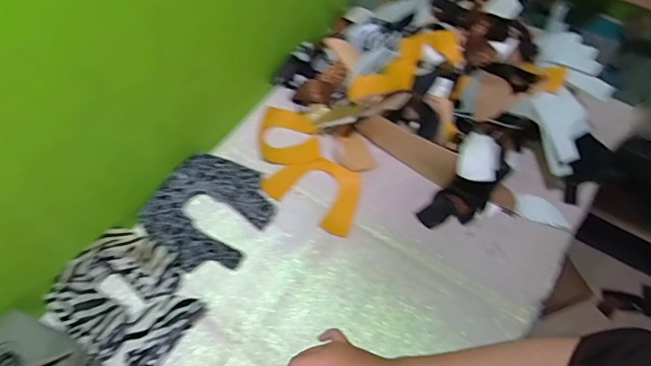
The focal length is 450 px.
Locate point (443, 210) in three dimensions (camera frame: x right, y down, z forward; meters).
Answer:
(0.201, 0.047, 0.768)

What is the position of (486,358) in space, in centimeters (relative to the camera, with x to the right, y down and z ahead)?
(16.4, 18.0, 46.1)

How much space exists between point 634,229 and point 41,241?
1.511 m

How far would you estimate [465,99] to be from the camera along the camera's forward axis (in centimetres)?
75.8

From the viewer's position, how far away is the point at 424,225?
29.98 inches

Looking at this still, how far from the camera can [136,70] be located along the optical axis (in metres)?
0.610

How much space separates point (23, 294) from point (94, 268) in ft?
0.312

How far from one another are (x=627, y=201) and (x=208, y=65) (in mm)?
1180

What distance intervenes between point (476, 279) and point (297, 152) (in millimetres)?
377

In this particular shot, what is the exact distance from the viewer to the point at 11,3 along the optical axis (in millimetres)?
433

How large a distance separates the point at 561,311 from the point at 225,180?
1.199 m

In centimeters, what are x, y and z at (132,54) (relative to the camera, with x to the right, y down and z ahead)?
(-25.4, -16.9, 59.0)

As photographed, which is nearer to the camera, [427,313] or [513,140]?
[427,313]

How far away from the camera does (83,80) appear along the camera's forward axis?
532 millimetres

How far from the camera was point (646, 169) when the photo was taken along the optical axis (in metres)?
1.034

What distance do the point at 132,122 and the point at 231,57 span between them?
0.214 m

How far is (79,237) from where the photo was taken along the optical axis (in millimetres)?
690

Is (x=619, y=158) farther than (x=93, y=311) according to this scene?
Yes

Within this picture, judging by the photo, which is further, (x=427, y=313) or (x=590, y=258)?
(x=590, y=258)

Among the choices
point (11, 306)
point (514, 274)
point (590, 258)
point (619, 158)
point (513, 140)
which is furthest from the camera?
point (590, 258)

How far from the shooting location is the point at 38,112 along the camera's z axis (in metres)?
0.504

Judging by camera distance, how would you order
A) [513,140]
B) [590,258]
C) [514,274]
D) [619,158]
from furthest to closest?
[590,258] → [619,158] → [513,140] → [514,274]

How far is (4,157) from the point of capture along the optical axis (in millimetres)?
503
